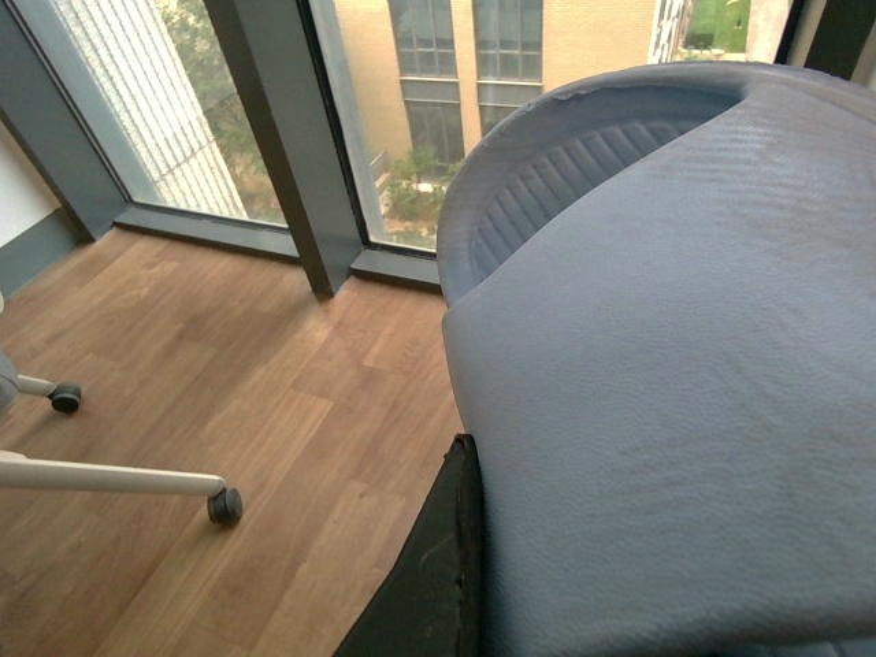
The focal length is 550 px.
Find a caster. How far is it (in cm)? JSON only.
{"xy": [226, 505], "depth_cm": 84.4}
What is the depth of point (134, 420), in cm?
105.2
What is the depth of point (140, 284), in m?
1.37
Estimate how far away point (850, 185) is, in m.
0.08
